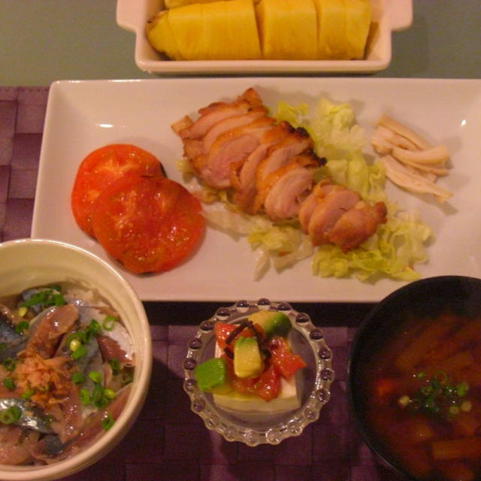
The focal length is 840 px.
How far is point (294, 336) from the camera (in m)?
0.55
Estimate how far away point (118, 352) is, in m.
0.52
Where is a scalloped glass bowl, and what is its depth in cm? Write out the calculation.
Pixel: (307, 378)
Endpoints: (188, 394), (331, 363)
Apparent size = sqrt((331 - 188)^2 + (394 - 363)^2) = 146 px
True size ≈ 9.3 cm
Depth = focal length * true size / apparent size = 840 * 9.3 / 146 = 53.5 cm
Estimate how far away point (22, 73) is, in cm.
71.3
